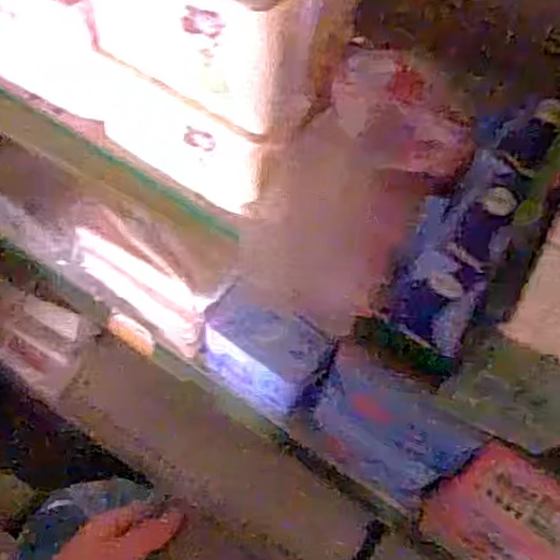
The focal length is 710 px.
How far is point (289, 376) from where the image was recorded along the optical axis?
0.923 m

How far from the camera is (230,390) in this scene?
3.261 feet

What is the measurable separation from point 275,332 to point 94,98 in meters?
0.345

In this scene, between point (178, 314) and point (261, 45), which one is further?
point (178, 314)

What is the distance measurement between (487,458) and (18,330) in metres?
0.861

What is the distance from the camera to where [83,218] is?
3.231 feet

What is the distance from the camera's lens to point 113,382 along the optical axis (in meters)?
1.401

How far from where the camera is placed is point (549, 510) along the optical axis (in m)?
0.834

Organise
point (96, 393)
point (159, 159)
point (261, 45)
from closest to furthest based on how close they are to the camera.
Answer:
1. point (261, 45)
2. point (159, 159)
3. point (96, 393)

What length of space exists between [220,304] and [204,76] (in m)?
0.393

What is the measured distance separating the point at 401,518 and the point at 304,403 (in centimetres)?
22.3

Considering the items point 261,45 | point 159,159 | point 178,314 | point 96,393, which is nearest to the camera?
point 261,45

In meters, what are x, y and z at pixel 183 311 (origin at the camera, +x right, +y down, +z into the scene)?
(-0.130, 0.042, 0.951)

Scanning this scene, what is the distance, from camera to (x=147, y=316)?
1.020m

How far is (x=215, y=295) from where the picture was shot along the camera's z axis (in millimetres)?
906

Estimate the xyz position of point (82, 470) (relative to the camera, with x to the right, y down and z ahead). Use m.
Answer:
(-0.415, 0.396, 1.423)

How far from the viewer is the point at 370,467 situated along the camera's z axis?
0.943 m

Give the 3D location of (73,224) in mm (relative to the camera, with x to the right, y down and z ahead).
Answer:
(-289, -77, 1000)

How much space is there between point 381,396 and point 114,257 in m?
0.395

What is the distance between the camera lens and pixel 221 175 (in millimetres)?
927

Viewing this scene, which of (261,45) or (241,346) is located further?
(241,346)

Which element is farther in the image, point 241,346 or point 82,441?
point 82,441

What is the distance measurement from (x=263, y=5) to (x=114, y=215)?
0.496m
